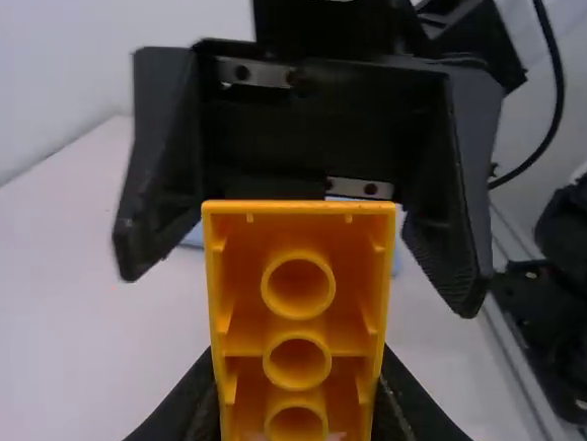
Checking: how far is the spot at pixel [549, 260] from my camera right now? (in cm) 36.5 centimeters
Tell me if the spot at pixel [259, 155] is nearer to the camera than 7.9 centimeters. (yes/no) no
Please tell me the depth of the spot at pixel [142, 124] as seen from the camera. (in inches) 4.4 inches
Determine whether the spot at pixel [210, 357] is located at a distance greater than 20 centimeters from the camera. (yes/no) no
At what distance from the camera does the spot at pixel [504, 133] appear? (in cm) 76.6 centimeters
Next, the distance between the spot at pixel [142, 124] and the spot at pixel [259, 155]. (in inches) 2.3 inches
